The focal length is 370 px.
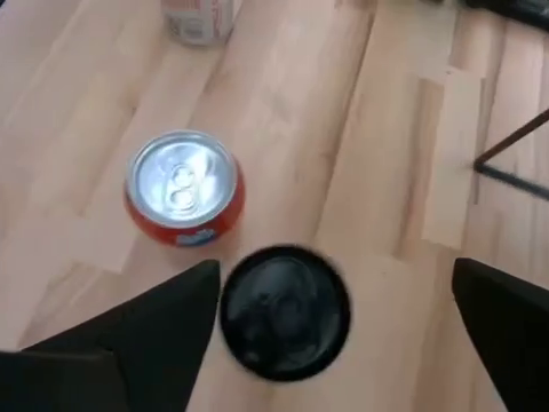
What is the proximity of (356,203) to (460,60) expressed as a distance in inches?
8.59

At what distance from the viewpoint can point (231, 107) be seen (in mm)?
351

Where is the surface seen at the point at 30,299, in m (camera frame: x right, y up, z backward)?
(-0.176, -0.068, -0.285)

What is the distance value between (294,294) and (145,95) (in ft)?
0.872

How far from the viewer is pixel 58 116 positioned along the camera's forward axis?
0.332 meters

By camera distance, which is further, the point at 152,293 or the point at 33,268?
the point at 33,268

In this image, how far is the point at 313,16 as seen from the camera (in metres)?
0.395

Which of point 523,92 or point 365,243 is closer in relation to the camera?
point 365,243

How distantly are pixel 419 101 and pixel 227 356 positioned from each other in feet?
0.997

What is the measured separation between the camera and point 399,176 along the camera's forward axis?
0.347 m

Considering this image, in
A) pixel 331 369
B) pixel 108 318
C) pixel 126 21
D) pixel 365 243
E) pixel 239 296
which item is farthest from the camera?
pixel 126 21

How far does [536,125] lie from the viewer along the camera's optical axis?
28.0cm

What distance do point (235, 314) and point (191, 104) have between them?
0.247m

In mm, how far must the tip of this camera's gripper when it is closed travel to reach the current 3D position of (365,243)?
224

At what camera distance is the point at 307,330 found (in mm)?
150

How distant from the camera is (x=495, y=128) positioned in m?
0.375

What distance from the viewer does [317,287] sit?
0.155 m

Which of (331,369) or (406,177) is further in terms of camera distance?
(406,177)

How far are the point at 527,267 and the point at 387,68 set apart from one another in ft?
0.796

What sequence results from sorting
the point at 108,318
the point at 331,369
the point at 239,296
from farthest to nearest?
the point at 331,369 → the point at 239,296 → the point at 108,318

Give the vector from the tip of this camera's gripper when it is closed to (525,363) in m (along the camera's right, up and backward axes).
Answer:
(0.032, -0.014, 0.035)

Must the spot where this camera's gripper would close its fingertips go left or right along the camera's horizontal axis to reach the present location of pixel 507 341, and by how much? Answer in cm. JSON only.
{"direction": "right", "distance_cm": 3.2}

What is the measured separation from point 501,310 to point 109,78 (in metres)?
0.361

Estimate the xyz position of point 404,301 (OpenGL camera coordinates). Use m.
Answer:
(0.112, -0.082, -0.310)

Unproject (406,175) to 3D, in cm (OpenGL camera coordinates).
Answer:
(12.7, 2.9, -34.8)

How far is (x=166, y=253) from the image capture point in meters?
0.305

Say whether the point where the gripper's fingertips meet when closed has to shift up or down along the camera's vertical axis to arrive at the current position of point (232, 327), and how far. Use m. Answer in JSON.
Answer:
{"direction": "down", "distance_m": 0.029}
